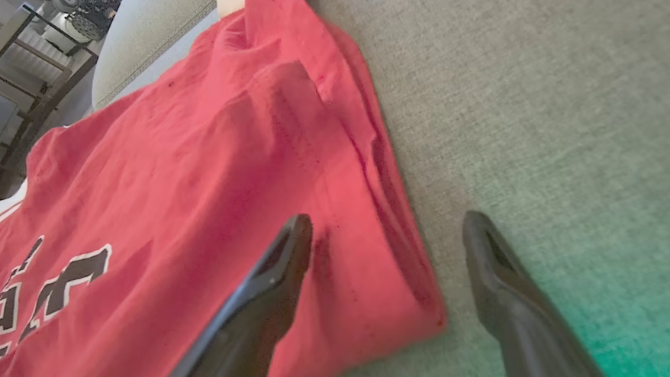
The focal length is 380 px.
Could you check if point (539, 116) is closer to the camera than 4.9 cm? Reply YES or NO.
NO.
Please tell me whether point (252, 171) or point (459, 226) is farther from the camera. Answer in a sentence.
Comparing how far point (252, 171) and point (459, 226) are from the camera, the farther is point (252, 171).
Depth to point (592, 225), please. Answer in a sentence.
The estimated depth of point (592, 225) from the camera is 7.8 cm.
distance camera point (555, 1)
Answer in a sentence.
Point (555, 1) is at a depth of 10.7 cm.
